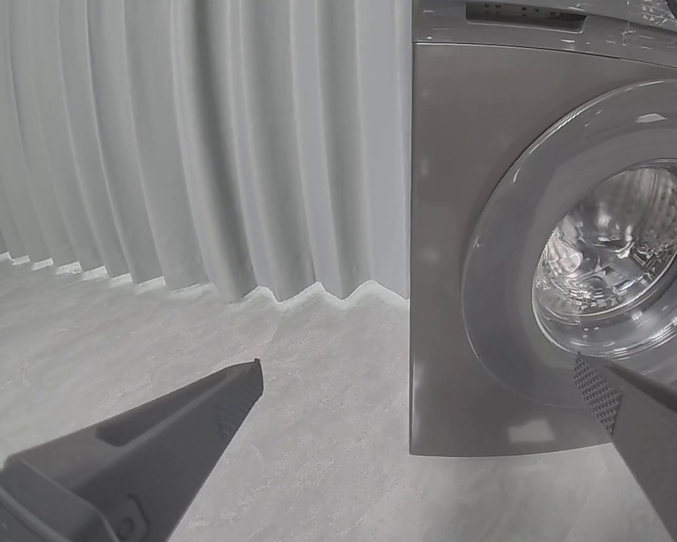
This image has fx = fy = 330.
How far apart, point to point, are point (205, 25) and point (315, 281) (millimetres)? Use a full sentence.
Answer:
As the crow flies, point (205, 25) to point (315, 281) is 854mm.
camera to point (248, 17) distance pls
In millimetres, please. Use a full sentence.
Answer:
Point (248, 17) has a depth from the camera of 690mm.
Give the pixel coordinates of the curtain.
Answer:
(180, 26)
